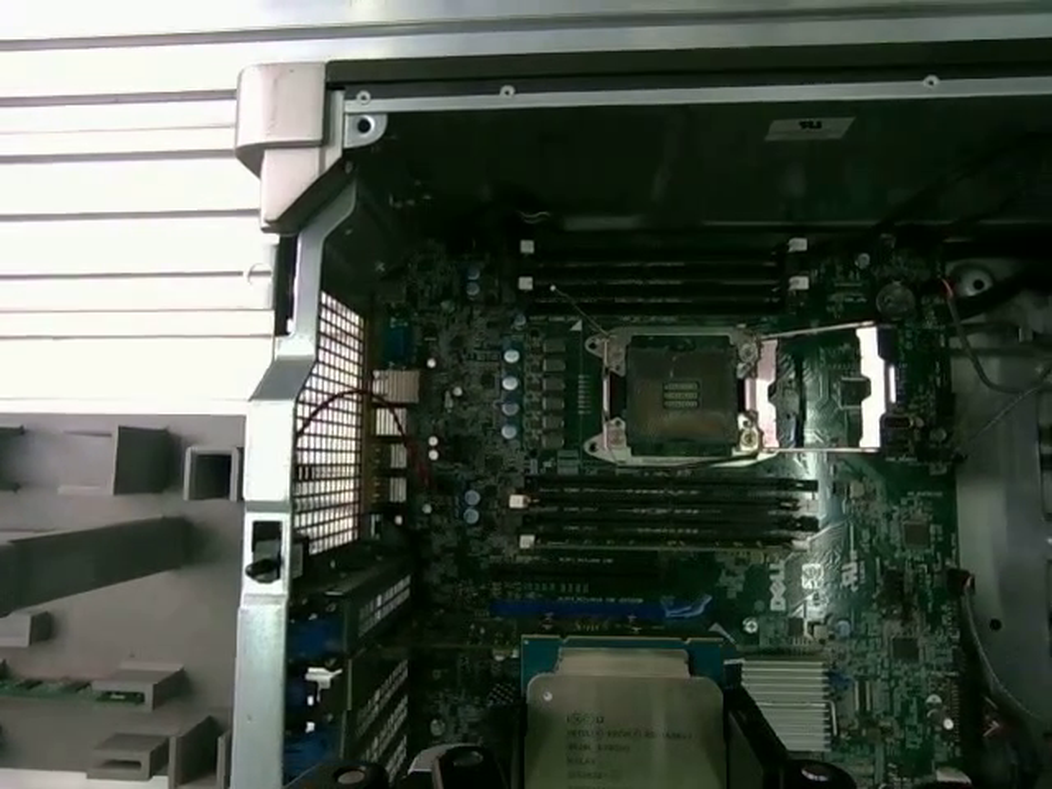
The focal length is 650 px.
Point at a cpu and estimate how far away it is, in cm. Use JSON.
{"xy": [622, 725], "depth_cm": 14.0}
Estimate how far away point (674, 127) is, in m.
0.232
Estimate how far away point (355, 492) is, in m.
0.317
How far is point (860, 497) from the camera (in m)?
0.339
